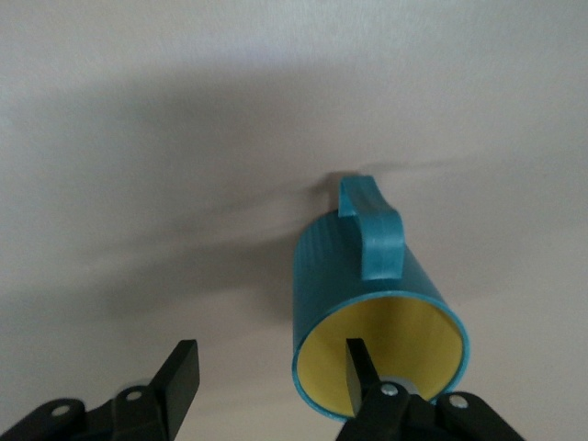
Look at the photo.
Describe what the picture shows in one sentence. A robot gripper's two black fingers reach toward a blue mug with a yellow interior, which is lying on a plain, pale surface with soft shadows behind it.
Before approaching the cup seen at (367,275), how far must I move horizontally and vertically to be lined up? 4.2 cm right, then 3.7 cm up
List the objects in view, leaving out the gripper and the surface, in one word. Mug
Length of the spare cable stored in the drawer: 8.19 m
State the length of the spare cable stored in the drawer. 8.19 m
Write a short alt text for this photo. A blue mug with a yellow inside lies on its side on a pale surface near a black gripper.
